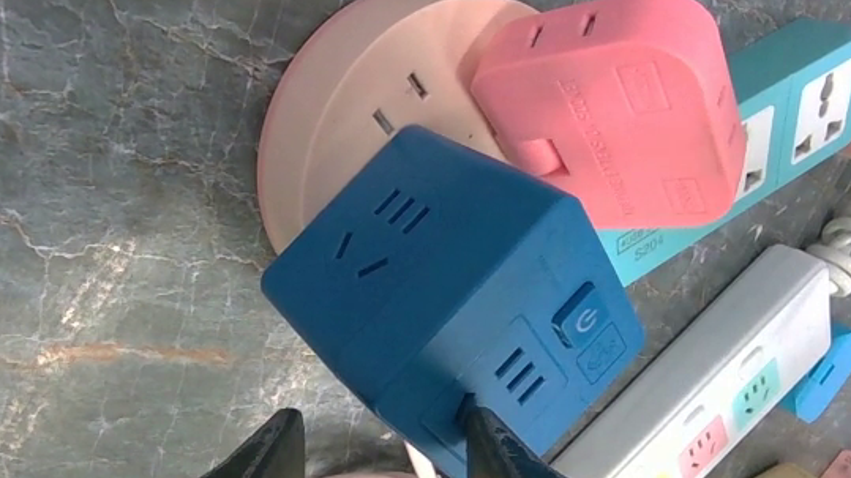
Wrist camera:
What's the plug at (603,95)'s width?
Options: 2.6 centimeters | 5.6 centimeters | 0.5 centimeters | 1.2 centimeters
5.6 centimeters
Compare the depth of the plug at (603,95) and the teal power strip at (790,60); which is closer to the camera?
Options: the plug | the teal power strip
the plug
